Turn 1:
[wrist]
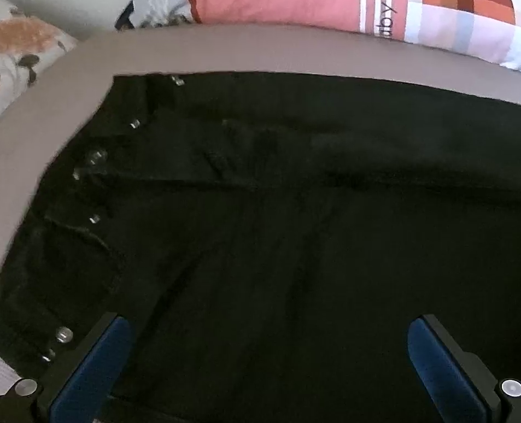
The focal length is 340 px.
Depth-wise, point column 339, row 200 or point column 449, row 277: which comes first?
Point column 449, row 277 is closer to the camera.
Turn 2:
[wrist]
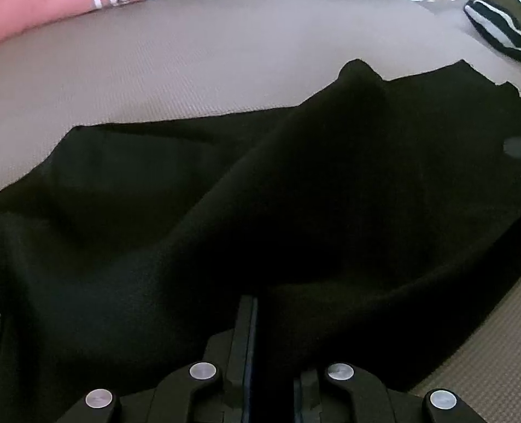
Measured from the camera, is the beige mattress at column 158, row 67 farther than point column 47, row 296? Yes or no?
Yes
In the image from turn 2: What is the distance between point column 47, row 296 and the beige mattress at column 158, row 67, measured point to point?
Around 24.1 centimetres, point to point.
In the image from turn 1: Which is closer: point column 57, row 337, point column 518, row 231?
It's point column 57, row 337.
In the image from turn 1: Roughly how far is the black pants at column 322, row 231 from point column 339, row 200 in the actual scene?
The distance is about 3.1 centimetres.
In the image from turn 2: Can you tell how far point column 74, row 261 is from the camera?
Roughly 15.2 centimetres from the viewpoint.
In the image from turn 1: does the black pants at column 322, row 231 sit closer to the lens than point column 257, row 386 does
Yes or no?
No
